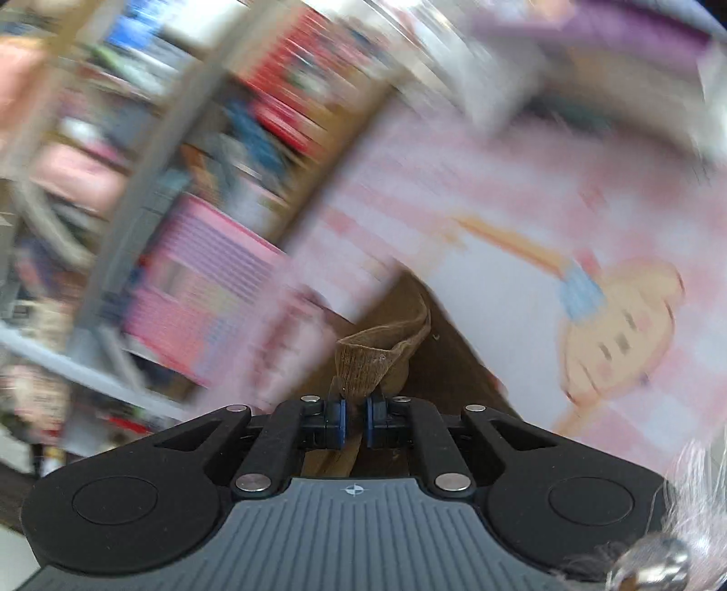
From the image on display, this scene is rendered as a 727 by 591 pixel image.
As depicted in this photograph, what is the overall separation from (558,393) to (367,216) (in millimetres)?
303

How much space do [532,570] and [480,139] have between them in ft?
1.172

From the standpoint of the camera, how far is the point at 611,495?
1.66 inches

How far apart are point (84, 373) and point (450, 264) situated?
2.582 feet

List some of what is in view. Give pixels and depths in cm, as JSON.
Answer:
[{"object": "mat", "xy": [522, 204], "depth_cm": 23.8}]

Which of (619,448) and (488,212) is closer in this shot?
(619,448)

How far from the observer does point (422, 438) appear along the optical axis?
0.239 feet

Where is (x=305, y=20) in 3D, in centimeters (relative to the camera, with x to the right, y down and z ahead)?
(-9.2, -53.7, 47.3)

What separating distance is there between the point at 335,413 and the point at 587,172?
24.7 cm

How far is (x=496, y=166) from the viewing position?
0.275 meters

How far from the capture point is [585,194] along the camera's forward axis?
196 mm

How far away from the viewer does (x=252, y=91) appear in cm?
54.2

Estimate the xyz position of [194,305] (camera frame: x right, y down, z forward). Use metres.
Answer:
(-0.294, 0.003, 0.582)

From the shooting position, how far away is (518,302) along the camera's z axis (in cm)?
21.2

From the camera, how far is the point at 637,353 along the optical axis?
0.450 ft

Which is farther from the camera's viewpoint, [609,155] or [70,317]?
[70,317]

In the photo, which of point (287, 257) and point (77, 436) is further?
point (77, 436)

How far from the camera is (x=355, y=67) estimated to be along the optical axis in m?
0.534
